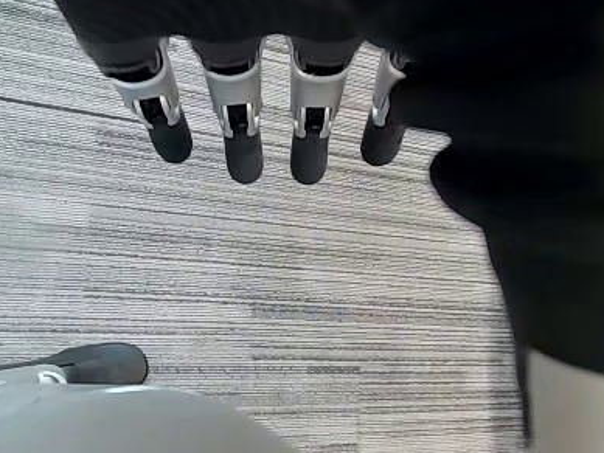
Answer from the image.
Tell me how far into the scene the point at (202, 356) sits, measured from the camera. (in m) Maybe 0.557 m.
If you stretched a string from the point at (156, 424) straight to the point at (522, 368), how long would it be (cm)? They're about 14.7 cm apart.
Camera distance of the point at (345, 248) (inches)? Maybe 25.4 in.
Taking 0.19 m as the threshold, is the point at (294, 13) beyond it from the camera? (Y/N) N
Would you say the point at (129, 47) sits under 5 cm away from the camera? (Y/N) N
